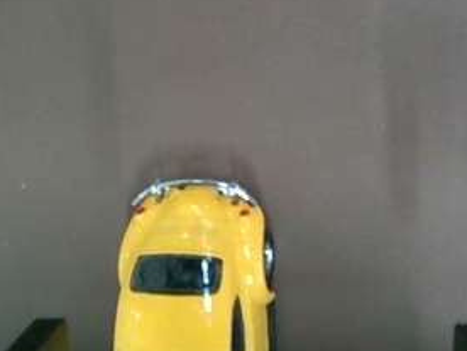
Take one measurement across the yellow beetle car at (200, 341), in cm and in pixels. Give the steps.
True size ≈ 4.8 cm
Edge pixels: (114, 341), (271, 341)
Size in the image = 271 - 114 = 157 px
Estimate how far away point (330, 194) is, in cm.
20.8
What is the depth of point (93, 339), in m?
0.222
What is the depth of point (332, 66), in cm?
20.5
